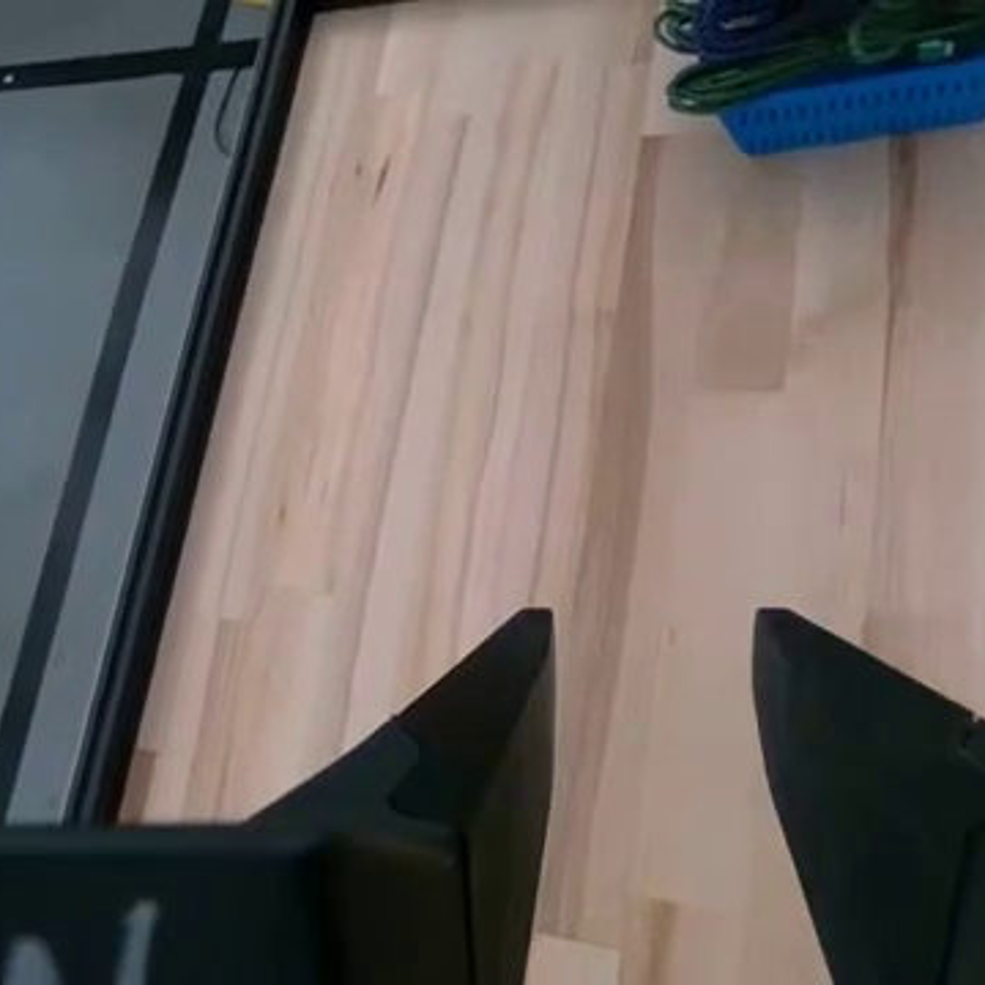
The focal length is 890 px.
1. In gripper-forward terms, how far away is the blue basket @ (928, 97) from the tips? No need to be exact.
Roughly 36 cm
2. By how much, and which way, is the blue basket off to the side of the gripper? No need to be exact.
Right 15 cm
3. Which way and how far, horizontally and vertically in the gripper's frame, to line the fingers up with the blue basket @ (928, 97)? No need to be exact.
Right 15 cm, up 9 cm
